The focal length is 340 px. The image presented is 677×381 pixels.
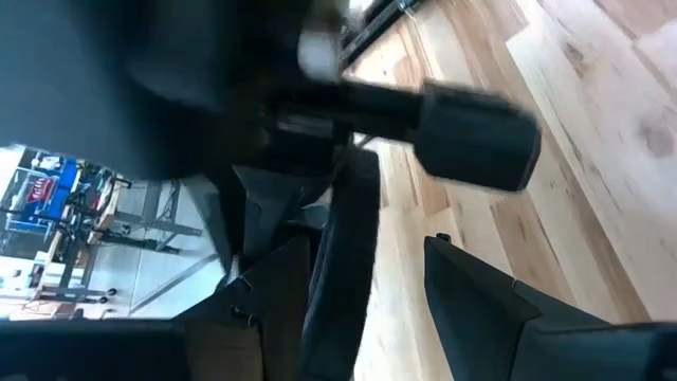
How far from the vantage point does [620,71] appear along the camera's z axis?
337 mm

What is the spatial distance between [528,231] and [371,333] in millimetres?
247

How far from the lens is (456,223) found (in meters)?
0.425

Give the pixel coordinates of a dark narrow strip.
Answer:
(344,276)

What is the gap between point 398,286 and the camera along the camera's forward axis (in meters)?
0.465

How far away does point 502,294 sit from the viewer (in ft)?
0.222

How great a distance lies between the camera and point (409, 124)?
0.341 ft

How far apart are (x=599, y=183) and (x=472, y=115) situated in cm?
30.4

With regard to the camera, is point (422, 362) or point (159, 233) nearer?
point (422, 362)

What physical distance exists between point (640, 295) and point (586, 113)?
180mm

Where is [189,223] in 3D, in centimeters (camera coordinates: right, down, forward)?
(-159.2, 31.9, 360.2)

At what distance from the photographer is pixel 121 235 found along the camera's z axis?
3.535 metres

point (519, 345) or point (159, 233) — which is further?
point (159, 233)

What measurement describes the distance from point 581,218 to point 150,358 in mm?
385

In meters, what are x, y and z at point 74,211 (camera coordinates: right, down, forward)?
(-2.705, 0.179, 3.443)

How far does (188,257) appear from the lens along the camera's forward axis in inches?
134.34

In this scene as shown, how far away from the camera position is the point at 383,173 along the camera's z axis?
55.0 cm

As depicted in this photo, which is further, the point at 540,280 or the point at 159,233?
the point at 159,233
